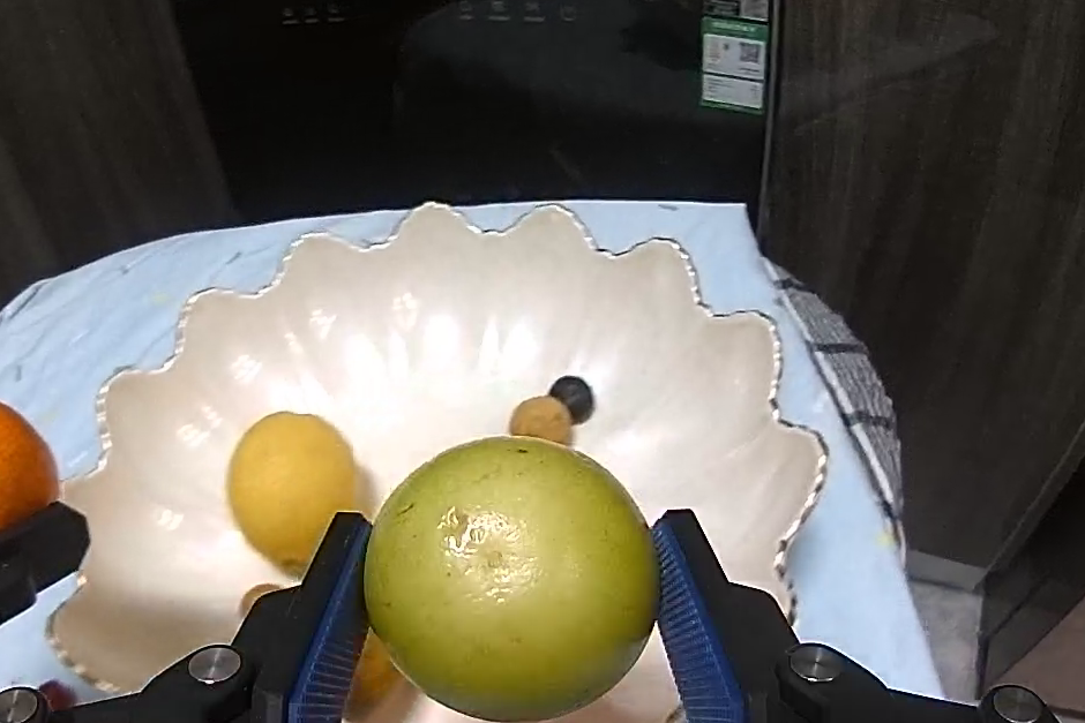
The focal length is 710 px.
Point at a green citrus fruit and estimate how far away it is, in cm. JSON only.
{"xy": [510, 564], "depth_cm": 9.1}
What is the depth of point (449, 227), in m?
0.34
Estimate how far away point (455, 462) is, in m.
0.10
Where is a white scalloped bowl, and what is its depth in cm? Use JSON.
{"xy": [414, 340], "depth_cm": 34.0}
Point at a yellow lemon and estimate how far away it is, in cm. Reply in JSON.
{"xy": [292, 481], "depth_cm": 24.6}
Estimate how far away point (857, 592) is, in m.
0.23
